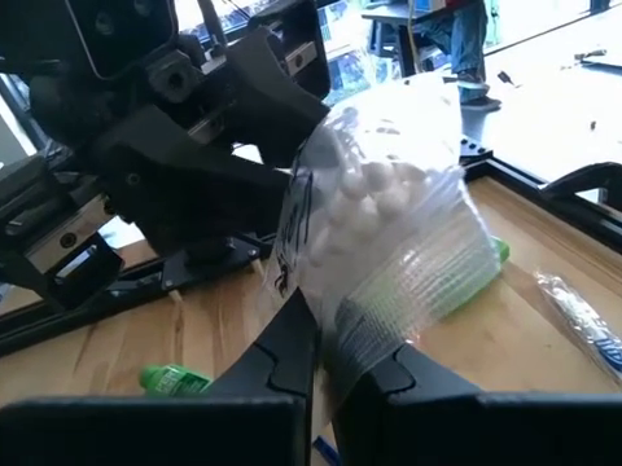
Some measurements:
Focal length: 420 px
> Estimate the distance from the camera to the surface at [419, 355].
(a) 11.5 cm (b) 4.4 cm (c) 7.1 cm (d) 18.4 cm
c
> So how far away from us is the surface at [550, 131] in this picture?
(a) 239.4 cm (b) 139.9 cm (c) 409.8 cm (d) 81.7 cm
a
> What's the depth of the surface at [344, 82] in this frame?
(a) 159.0 cm (b) 327.9 cm
b
> The surface at [185, 108] and the surface at [620, 212]: which is further from the camera?
(a) the surface at [185, 108] (b) the surface at [620, 212]
b
> Can you tell how far the surface at [127, 259] is from the camera?
(a) 30.3 cm (b) 60.4 cm
b
> Can you estimate how far the surface at [127, 259] is from the surface at [620, 212]?
(a) 97.0 cm (b) 59.8 cm
b
> Say the depth of the surface at [614, 49].
(a) 172.4 cm (b) 296.2 cm
b
